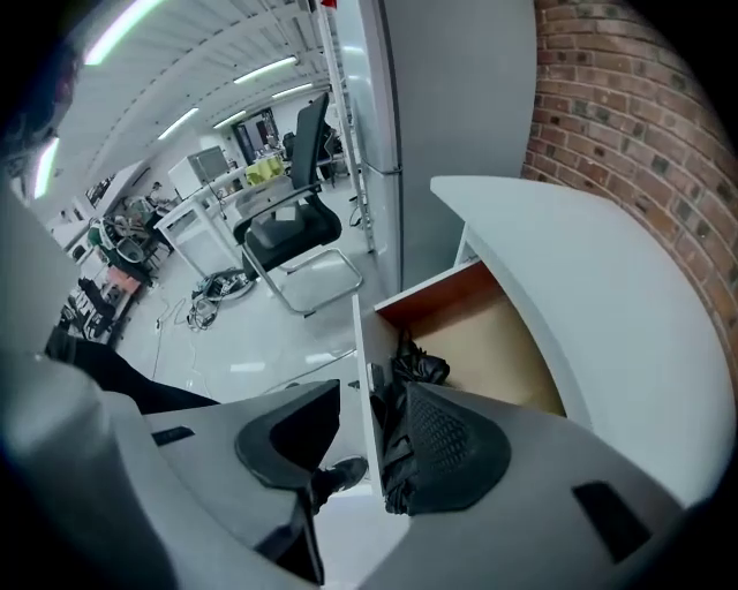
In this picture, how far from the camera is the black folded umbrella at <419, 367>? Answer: 269 millimetres
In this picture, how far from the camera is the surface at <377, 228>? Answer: 829 millimetres
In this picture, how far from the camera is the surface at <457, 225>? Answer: 623 millimetres
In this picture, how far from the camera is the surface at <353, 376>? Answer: 799 millimetres
